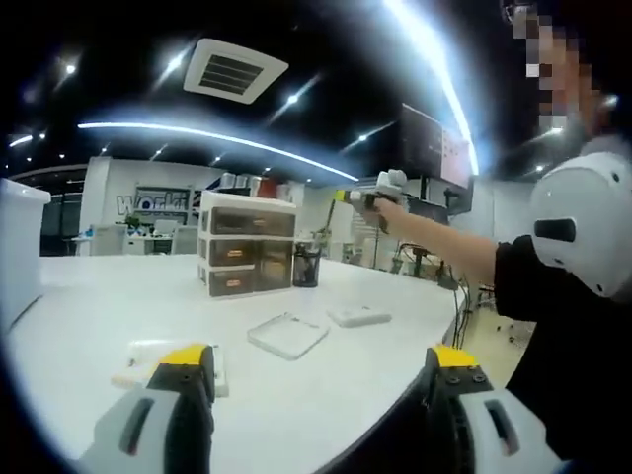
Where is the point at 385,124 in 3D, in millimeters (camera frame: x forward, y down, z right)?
(2788, -2027, 1060)

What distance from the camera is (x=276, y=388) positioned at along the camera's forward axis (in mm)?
186

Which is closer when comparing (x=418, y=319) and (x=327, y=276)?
(x=418, y=319)

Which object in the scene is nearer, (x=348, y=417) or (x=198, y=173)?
(x=348, y=417)

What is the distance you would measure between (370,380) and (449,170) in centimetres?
115.2

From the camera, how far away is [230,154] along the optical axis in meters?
4.242

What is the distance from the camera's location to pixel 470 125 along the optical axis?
6.484 ft

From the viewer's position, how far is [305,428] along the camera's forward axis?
0.440 ft

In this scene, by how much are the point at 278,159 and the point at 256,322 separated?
4981 mm

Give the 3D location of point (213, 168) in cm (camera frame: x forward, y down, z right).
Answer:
(471.1, -219.3, -282.3)

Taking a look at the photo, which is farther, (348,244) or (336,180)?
(336,180)

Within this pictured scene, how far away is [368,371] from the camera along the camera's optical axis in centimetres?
22.8

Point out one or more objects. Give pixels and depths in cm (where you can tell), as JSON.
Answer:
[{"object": "dark pen cup", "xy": [306, 267], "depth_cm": 62.6}, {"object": "counter", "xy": [89, 306]}]

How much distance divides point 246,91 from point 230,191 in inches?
64.01

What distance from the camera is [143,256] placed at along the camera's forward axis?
0.802m

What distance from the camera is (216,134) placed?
2.949 metres

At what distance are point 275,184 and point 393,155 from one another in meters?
3.266

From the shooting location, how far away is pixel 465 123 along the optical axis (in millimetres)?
1866
